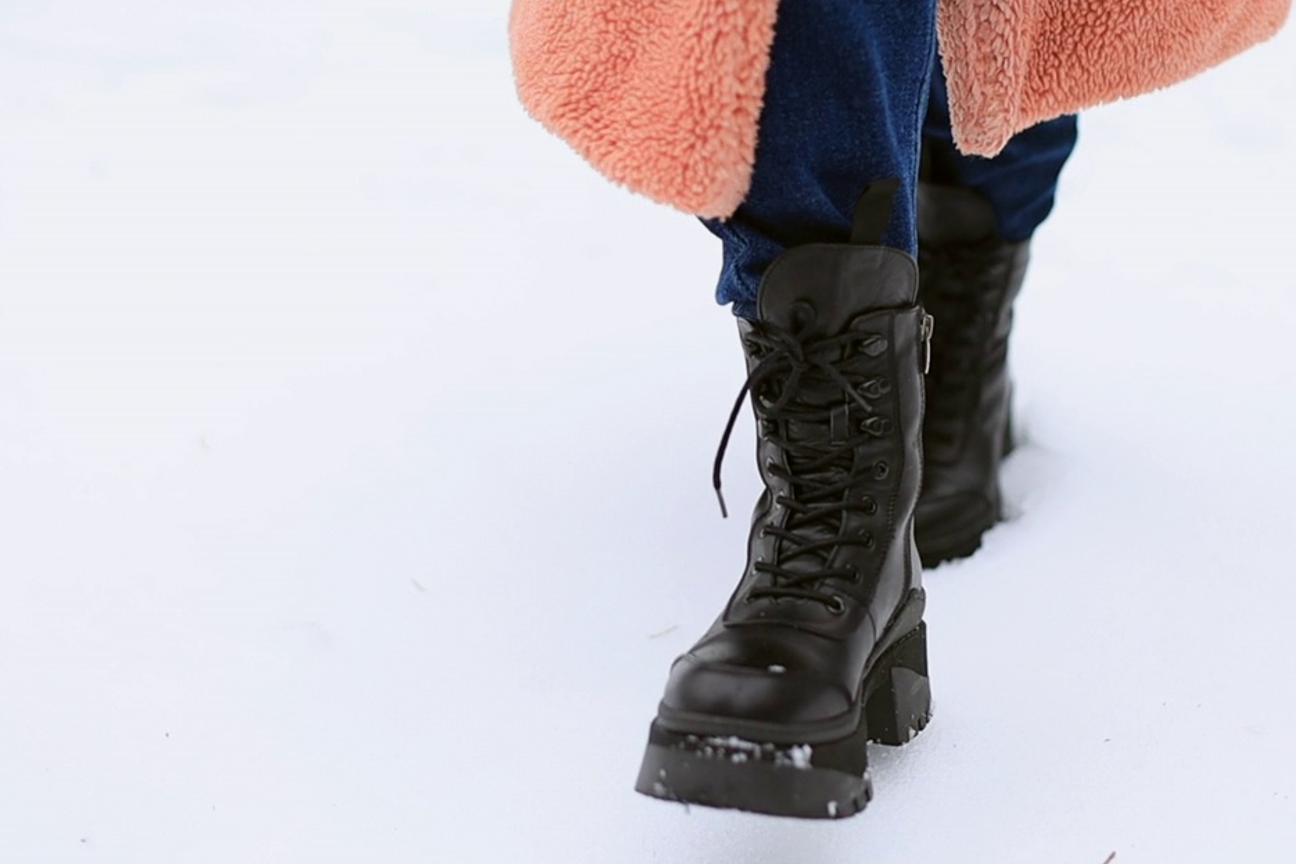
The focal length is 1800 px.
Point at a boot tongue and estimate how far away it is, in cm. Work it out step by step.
Location: (833, 286)
Edge pixels: (756, 301), (915, 272)
Size in the image = sqrt((915 - 756)^2 + (301 - 272)^2) = 162 px
Actual size: about 8.2 cm
Distance from the camera = focal length * actual size / size in the image = 1800 * 8.2 / 162 = 91.1 cm
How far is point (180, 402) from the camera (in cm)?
127.3
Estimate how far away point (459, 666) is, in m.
1.044
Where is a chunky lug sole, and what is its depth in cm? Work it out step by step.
Location: (793, 759)
Edge pixels: (648, 795), (932, 702)
Size in the image = sqrt((932 - 648)^2 + (795 - 702)^2) = 299 px
Actual size: about 14.2 cm
Distance from the camera = focal length * actual size / size in the image = 1800 * 14.2 / 299 = 85.5 cm
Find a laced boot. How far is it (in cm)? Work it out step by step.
Location: (812, 551)
Edge pixels: (769, 813), (876, 183)
Size in the image = sqrt((876 - 769)^2 + (813 - 183)^2) = 639 px
Actual size: about 32.9 cm
Distance from the camera = focal length * actual size / size in the image = 1800 * 32.9 / 639 = 92.7 cm
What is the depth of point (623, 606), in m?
1.104
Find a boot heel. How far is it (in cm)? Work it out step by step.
Location: (900, 691)
Edge pixels: (887, 744), (919, 624)
Size in the image = sqrt((919 - 887)^2 + (744 - 624)^2) = 124 px
Actual size: about 6.6 cm
Distance from the camera = focal length * actual size / size in the image = 1800 * 6.6 / 124 = 95.8 cm
